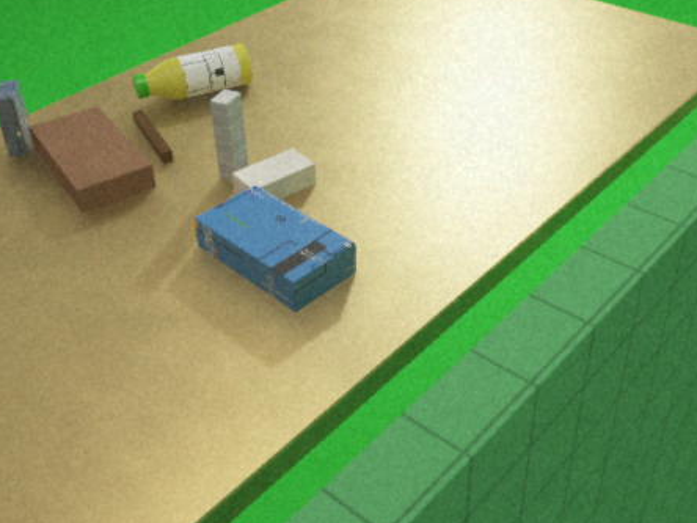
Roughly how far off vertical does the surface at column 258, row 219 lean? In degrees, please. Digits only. 90
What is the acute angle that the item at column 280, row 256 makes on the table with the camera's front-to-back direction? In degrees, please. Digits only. 44
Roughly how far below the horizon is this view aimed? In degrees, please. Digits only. 39
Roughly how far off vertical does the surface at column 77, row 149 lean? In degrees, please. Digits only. 90
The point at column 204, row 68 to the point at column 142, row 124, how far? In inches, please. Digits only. 4
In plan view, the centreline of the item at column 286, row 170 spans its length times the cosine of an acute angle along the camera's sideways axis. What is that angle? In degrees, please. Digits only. 38
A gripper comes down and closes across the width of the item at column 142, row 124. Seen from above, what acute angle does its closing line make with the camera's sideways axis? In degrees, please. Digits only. 27
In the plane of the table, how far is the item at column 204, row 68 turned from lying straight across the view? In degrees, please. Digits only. 24
